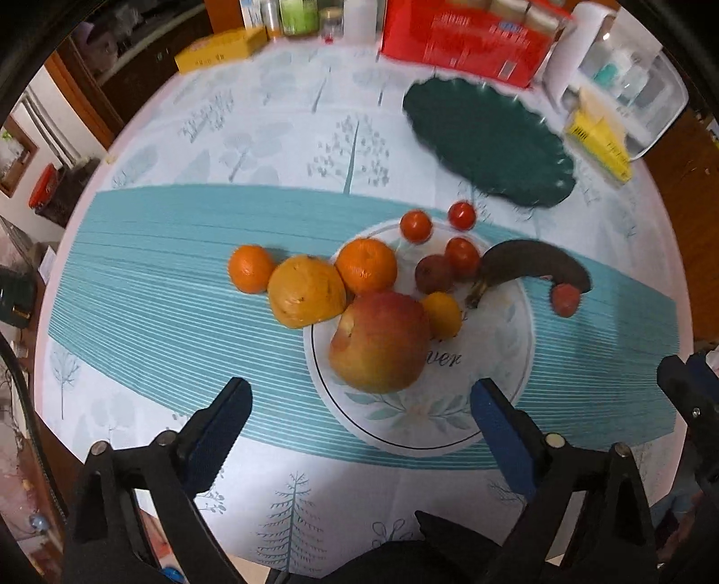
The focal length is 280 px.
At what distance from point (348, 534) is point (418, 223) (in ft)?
0.887

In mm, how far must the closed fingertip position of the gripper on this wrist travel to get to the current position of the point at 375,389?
39

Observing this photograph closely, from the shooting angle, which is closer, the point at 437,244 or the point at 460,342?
the point at 460,342

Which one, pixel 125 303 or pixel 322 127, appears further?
pixel 322 127

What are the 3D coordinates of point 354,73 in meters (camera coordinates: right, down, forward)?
(-0.005, -0.356, 0.314)

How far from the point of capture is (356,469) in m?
0.190

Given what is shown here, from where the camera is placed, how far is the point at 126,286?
221 millimetres

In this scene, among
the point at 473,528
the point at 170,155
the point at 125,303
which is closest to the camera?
the point at 473,528

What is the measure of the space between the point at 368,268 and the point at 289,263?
55 mm

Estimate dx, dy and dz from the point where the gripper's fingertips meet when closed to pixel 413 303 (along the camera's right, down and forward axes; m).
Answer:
(0.035, -0.036, 0.041)

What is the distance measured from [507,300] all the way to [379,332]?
0.145 m

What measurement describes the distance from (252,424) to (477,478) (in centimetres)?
19.4

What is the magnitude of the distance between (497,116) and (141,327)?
1.681 ft

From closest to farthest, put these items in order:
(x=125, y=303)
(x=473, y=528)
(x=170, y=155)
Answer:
1. (x=473, y=528)
2. (x=125, y=303)
3. (x=170, y=155)

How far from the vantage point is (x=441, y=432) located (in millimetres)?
198

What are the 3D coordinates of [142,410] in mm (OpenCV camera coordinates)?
(-207, 102, 191)

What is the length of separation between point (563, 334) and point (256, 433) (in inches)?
11.72

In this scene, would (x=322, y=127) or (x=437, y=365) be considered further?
(x=322, y=127)

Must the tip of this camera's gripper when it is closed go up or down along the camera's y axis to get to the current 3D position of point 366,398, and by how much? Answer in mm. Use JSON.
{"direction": "down", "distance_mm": 37}

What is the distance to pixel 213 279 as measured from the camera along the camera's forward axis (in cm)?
22.5

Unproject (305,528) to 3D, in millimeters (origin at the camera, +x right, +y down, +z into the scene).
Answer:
(-44, 189, 173)

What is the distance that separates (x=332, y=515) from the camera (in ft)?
0.582

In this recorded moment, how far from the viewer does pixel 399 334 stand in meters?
0.156

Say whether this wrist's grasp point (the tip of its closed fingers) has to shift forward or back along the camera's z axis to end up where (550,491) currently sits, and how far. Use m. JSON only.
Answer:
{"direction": "back", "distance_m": 0.085}

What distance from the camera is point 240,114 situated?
0.285 m

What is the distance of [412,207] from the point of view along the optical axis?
24.8cm

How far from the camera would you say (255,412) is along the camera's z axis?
0.198 meters
